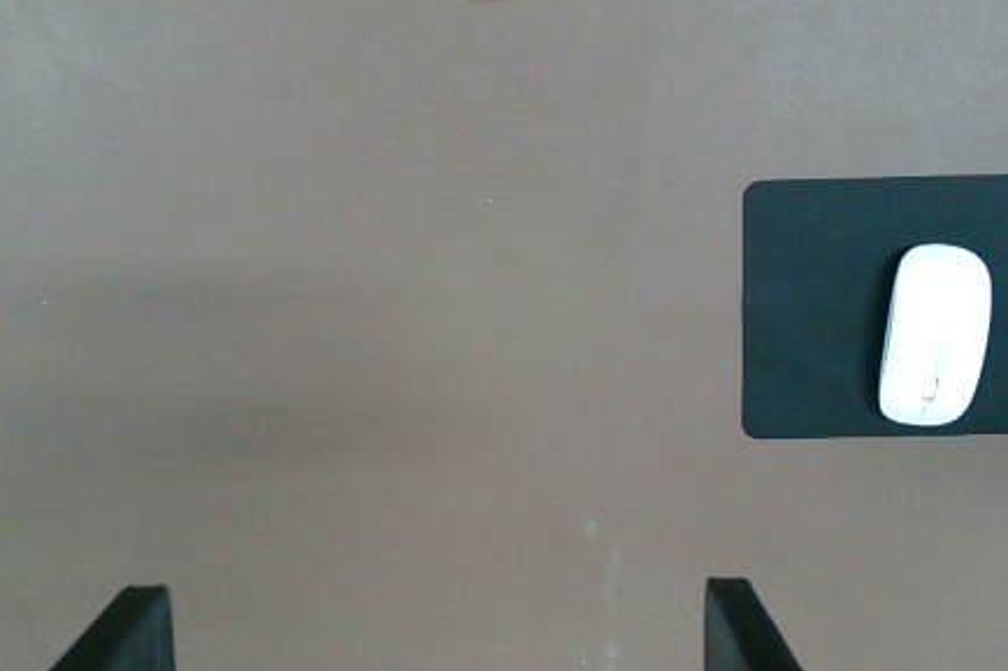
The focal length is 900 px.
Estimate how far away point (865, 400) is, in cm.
56.3
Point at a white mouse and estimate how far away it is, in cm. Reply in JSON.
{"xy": [944, 289], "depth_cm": 53.4}
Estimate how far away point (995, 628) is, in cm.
57.9
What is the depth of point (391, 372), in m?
0.57
